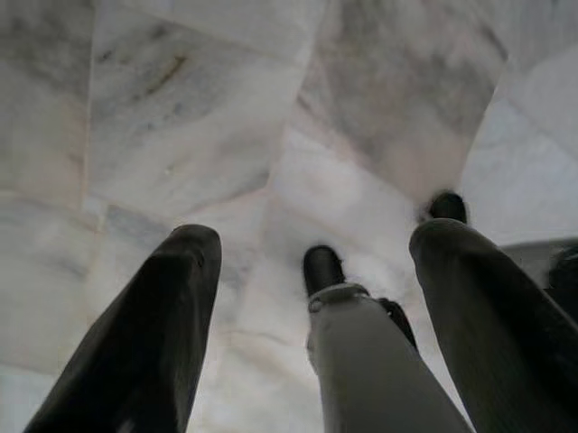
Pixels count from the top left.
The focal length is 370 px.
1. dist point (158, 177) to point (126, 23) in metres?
0.249m
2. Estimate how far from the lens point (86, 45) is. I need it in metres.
0.584m
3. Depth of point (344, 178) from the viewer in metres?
0.625m
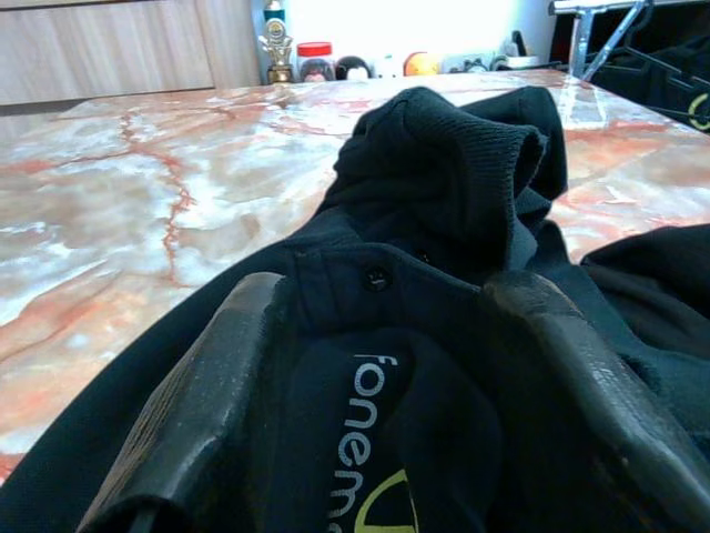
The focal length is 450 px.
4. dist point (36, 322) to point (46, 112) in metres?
0.867m
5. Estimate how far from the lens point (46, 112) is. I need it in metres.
0.914m
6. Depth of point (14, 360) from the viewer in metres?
0.235m
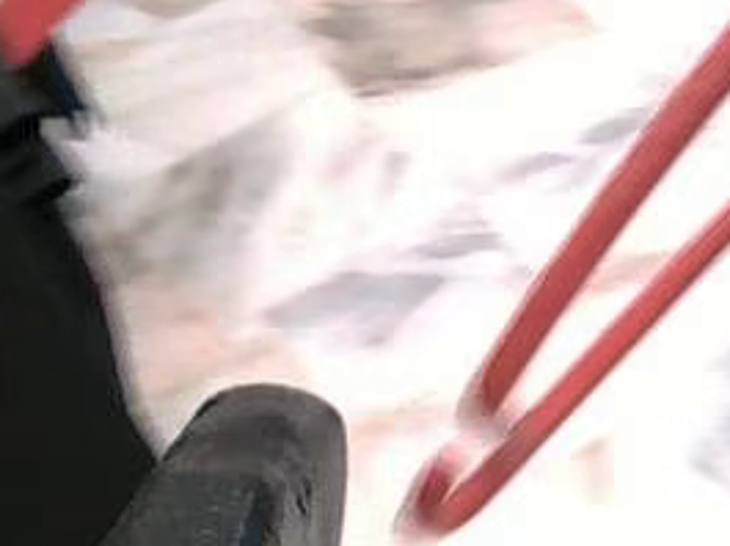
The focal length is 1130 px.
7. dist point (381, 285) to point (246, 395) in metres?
1.116m
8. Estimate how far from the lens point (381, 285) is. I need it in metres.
1.214m
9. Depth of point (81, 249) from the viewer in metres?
0.296m
